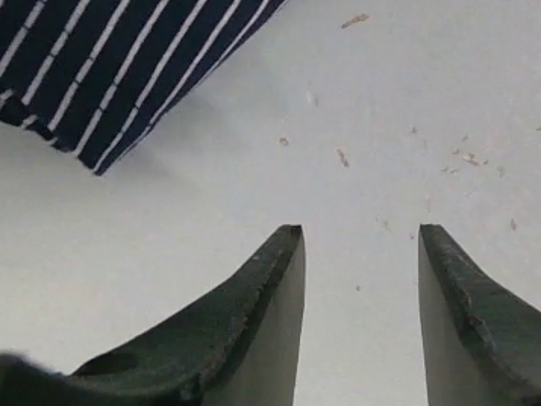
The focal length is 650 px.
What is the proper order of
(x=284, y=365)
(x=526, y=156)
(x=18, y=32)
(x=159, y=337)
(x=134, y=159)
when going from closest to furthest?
(x=159, y=337) < (x=284, y=365) < (x=18, y=32) < (x=134, y=159) < (x=526, y=156)

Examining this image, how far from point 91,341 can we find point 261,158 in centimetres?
6.8

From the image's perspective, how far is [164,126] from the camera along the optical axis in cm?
16.6

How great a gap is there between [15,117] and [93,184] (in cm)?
2.4

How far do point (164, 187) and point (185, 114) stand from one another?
0.066ft

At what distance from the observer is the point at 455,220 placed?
0.636 ft

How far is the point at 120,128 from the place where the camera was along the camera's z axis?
0.514 feet

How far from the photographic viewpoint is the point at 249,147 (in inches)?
6.79

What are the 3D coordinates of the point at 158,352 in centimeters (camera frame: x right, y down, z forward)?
(-1.3, 1.8, 8.2)

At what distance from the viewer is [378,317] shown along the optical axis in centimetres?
20.3

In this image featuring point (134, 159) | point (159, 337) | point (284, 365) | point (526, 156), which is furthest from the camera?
point (526, 156)

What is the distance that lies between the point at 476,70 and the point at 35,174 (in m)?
0.118

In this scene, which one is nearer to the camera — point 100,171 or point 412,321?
point 100,171

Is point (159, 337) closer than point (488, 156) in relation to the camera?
Yes

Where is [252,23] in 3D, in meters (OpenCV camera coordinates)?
(-0.004, -0.043, 0.155)

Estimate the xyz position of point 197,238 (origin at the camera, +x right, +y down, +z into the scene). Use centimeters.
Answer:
(-1.9, 0.9, 18.0)

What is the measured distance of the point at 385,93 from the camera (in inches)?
6.82

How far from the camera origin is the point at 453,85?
0.176 metres

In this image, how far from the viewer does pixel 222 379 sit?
0.072 metres

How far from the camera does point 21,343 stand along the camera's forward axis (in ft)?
0.599

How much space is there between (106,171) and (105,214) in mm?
12

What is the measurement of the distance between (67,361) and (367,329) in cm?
8.6

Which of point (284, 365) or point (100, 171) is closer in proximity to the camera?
point (284, 365)
